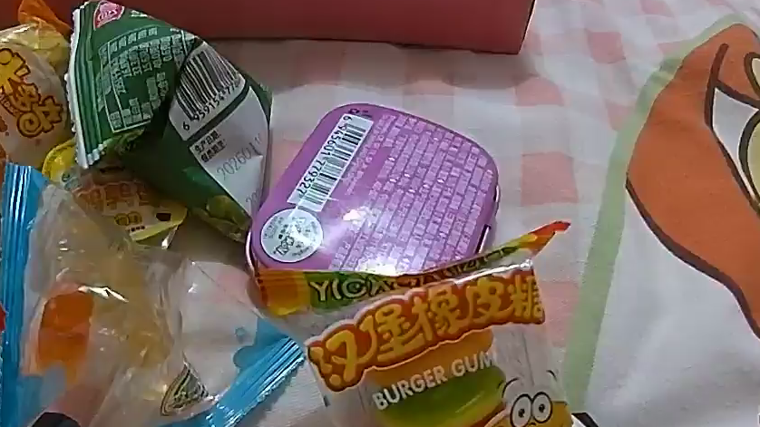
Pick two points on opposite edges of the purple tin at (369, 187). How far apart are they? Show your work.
True span ~ 5.1 cm
Edge pixels: (274, 183), (498, 194)
Span in pixels = sqrt((498 - 274)**2 + (194 - 183)**2) = 224 px
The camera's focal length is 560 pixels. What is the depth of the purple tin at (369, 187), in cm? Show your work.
Distance from the camera = focal length * true span / span in pixels = 560 * 5.1 / 224 = 12.8 cm
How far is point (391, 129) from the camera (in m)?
0.132
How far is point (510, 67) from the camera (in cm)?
16.7
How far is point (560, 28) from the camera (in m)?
0.185
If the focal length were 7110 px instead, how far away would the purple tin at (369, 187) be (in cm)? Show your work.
Distance from the camera = focal length * true span / span in pixels = 7110 * 5.1 / 224 = 161.9 cm
